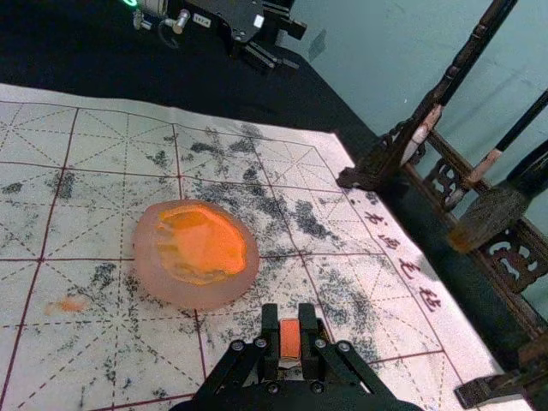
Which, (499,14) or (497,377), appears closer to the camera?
(497,377)

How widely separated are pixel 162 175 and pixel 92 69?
224 mm

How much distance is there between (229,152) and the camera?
0.40 meters

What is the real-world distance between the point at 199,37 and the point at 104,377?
0.66 meters

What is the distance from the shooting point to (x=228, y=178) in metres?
0.36

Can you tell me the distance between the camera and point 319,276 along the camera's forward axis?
0.962ft

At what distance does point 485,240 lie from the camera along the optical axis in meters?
0.27

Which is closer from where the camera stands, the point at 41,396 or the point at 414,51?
the point at 41,396

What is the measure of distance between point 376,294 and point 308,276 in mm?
64

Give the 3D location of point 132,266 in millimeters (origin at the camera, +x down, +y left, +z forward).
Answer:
(44, 101, 242)

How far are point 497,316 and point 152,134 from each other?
0.40 meters

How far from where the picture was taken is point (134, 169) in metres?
0.32

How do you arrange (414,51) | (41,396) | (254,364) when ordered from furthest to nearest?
(414,51)
(41,396)
(254,364)

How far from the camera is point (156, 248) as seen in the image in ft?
0.80

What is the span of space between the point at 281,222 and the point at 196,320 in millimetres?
135

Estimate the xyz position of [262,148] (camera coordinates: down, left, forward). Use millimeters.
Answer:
(-72, 12, 428)

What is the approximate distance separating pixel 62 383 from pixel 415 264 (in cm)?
31.3

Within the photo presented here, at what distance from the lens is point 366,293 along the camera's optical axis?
29.6 cm

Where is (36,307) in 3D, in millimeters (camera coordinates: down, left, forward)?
(61, 141, 199)

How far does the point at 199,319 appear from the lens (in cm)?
22.8

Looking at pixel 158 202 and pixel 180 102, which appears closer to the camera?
pixel 158 202

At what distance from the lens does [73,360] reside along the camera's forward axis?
0.609 ft

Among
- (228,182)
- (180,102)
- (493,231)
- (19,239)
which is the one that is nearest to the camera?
(19,239)
